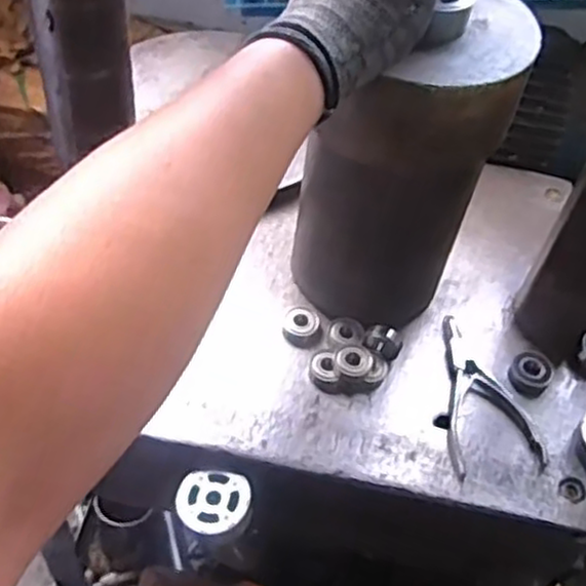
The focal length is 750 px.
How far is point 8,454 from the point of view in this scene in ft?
0.76

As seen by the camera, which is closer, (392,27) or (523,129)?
(392,27)

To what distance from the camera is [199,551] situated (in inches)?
35.81

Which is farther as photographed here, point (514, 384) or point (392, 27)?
point (514, 384)

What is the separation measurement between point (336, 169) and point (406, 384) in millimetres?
185

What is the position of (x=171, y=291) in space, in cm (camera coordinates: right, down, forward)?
(-4.5, 0.0, 28.1)

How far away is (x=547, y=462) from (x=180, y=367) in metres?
0.37

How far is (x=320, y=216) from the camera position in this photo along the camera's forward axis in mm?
588

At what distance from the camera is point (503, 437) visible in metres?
0.58

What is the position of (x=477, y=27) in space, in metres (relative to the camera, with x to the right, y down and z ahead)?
(0.118, -0.170, 0.477)

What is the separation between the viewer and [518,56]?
1.498ft

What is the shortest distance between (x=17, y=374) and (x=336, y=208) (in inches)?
14.48

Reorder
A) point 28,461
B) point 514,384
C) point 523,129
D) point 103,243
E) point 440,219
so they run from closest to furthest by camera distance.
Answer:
point 28,461 → point 103,243 → point 440,219 → point 514,384 → point 523,129

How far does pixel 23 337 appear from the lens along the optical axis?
236 millimetres

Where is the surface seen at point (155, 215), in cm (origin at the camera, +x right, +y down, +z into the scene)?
(-5.2, -3.0, 28.3)

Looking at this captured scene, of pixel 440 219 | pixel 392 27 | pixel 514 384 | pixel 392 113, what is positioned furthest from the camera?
pixel 514 384

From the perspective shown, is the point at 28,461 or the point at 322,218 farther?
the point at 322,218

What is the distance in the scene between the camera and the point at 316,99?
0.37 metres

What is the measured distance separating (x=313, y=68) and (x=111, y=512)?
671 millimetres

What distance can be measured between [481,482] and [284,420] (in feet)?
0.50

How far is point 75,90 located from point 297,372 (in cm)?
27.1

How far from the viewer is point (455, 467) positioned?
0.56 m

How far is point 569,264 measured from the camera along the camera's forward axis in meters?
0.59
